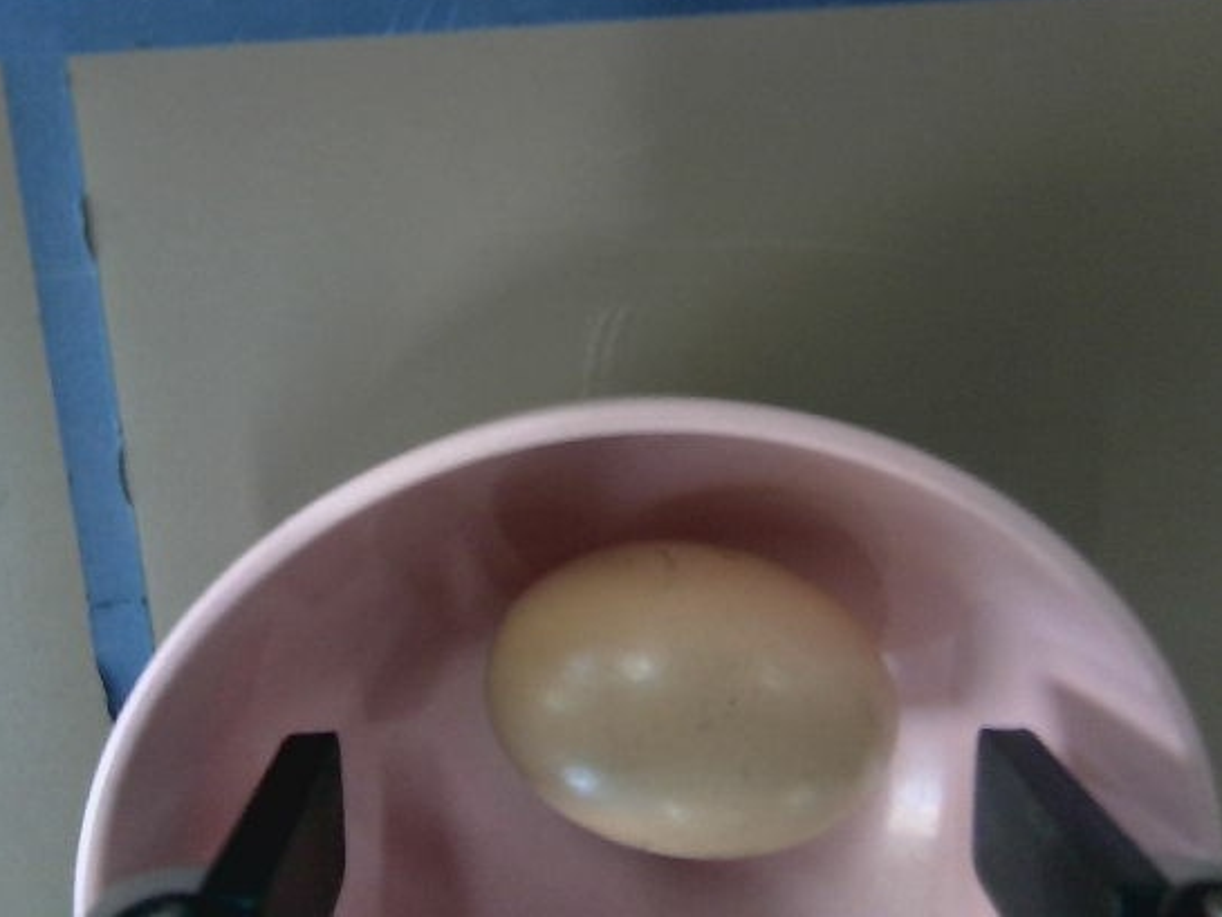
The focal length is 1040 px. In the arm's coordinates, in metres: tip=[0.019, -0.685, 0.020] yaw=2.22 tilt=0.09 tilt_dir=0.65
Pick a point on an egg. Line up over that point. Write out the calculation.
Egg: pixel (687, 698)
Where the gripper would land: (651, 754)
Gap right in the picture ≈ 0.003 m
Gap up in the picture ≈ 0.020 m
Picture right, in the arm's axes = (cos(yaw), sin(yaw)) = (cos(2.22), sin(2.22)) = (-0.605, 0.797)
Picture up, in the arm's axes = (-sin(yaw), cos(yaw)) = (-0.797, -0.605)
Move = gap right * picture right + gap up * picture up = 0.003 * (-0.605, 0.797) + 0.020 * (-0.797, -0.605) = (-0.018, -0.010) m
New position = tip + move = (0.019, -0.685) + (-0.018, -0.010) = (0.001, -0.695) m
Distance to move = sqrt((-0.018)^2 + (-0.010)^2) = 0.021 m
Lined up already (within 0.02 m)? 0.021 >= 0.02, so no
